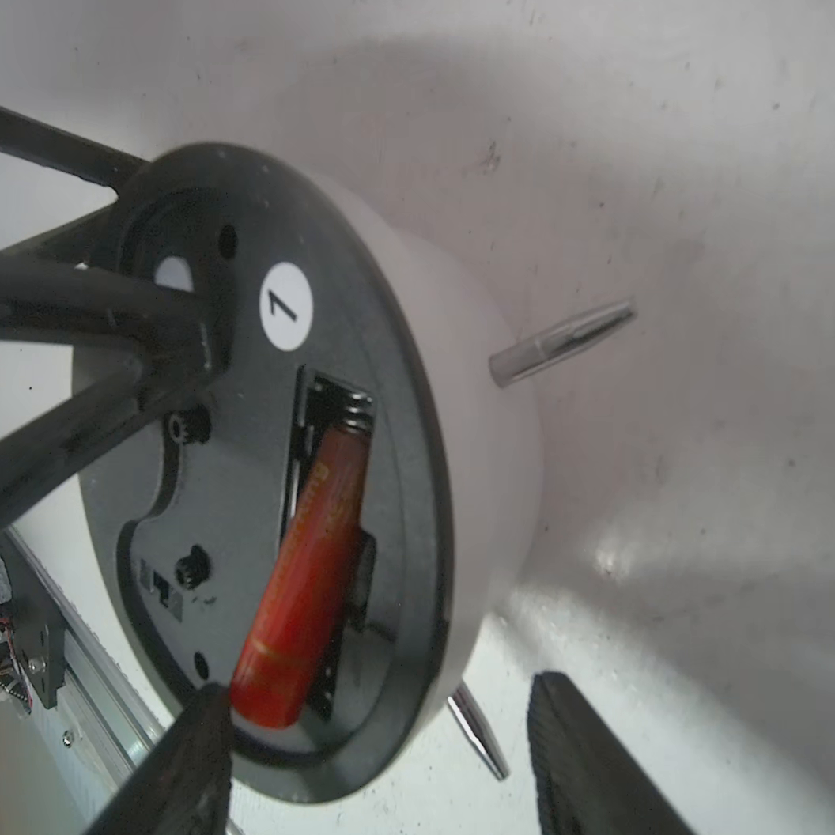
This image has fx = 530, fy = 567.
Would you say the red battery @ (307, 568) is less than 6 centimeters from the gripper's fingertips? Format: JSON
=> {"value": true}
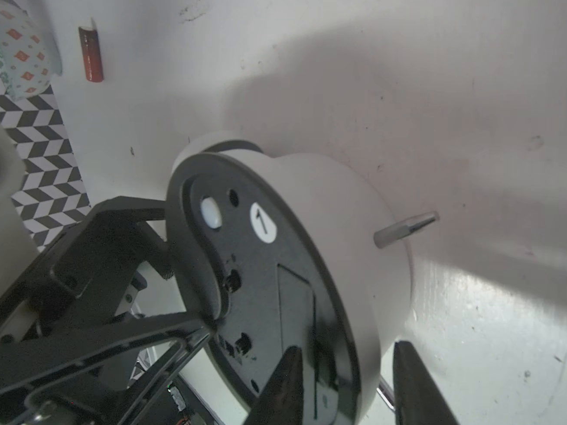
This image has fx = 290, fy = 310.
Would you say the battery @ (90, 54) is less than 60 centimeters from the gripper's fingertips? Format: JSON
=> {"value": true}
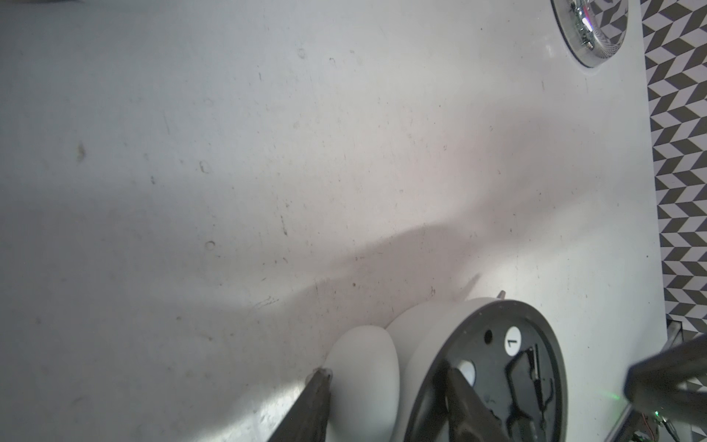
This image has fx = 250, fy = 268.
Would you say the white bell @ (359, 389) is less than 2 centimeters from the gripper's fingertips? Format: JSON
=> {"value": true}
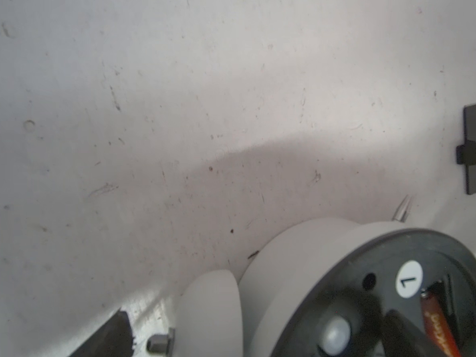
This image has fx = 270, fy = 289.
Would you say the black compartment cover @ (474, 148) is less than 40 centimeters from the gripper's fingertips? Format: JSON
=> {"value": true}
